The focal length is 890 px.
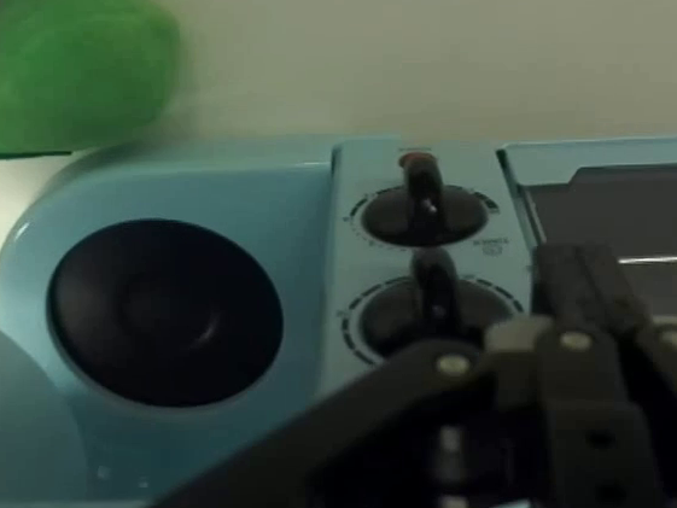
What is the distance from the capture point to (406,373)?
11.9 centimetres

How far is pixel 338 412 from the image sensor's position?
0.368 ft

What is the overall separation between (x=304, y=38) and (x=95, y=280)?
11.8 centimetres

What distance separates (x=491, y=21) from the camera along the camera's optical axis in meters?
0.319

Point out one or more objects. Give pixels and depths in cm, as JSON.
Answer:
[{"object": "knobs", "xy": [426, 215], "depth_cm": 25.2}]

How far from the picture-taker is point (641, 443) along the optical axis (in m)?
0.096

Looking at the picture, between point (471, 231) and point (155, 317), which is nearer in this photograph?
point (471, 231)

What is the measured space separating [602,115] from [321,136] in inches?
4.31

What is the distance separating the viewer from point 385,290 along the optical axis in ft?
0.746

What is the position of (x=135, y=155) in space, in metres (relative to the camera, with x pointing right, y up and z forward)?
(-0.074, 0.037, 0.330)

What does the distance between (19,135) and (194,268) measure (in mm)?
75

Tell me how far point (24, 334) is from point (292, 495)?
0.273 meters

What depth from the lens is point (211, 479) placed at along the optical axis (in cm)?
10.2

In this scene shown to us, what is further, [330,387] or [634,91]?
[634,91]

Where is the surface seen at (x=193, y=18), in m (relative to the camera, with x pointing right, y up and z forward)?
(-0.053, 0.086, 0.323)

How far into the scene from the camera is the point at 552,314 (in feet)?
0.465

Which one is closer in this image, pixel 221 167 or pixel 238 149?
pixel 221 167

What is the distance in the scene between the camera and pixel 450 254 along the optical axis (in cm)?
23.9
